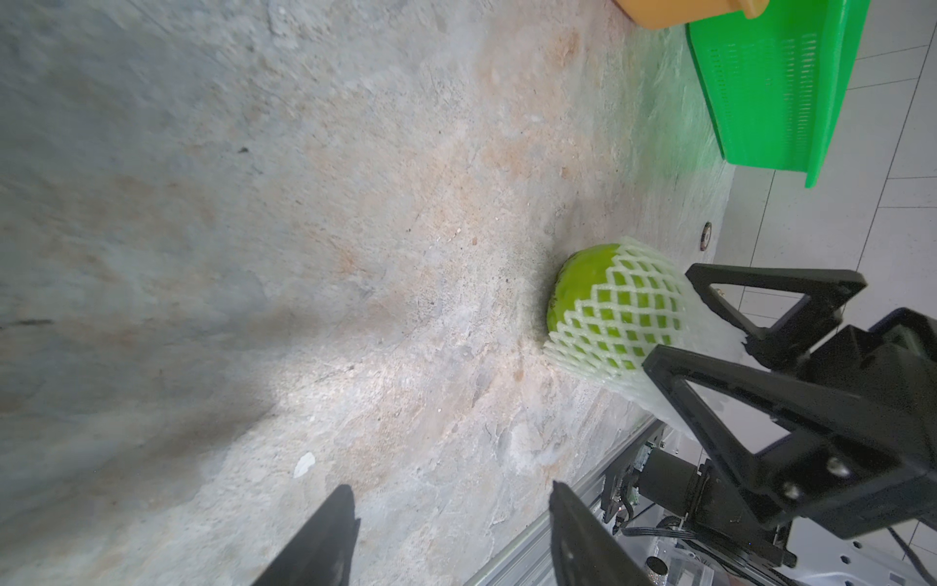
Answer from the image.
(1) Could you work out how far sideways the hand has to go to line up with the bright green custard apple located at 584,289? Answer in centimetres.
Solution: Close to 7.5 cm right.
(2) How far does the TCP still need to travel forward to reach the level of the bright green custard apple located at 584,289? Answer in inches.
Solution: 4.4 in forward.
